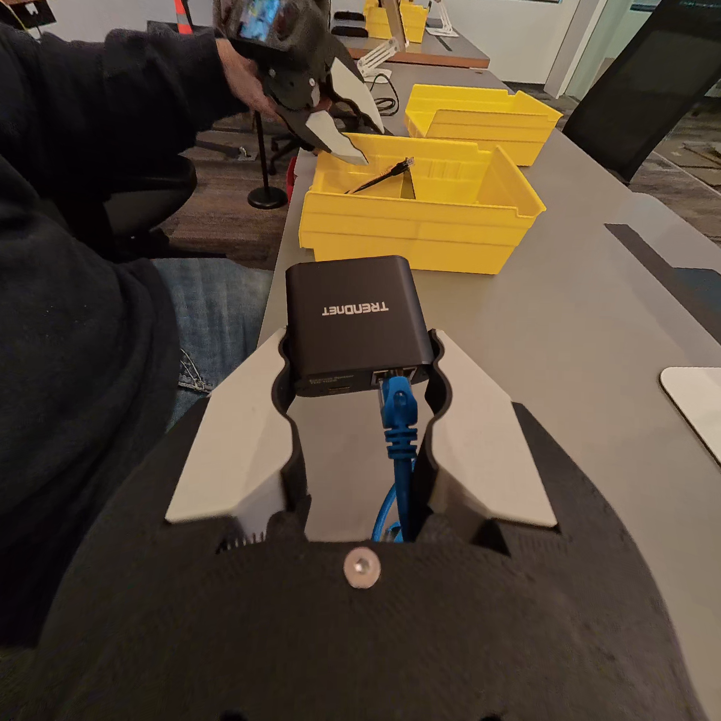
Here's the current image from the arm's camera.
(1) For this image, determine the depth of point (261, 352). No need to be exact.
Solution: 11 cm.
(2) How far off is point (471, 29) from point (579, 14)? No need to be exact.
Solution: 123 cm.
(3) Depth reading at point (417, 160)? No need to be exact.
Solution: 49 cm.
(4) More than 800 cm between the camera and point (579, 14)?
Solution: No.
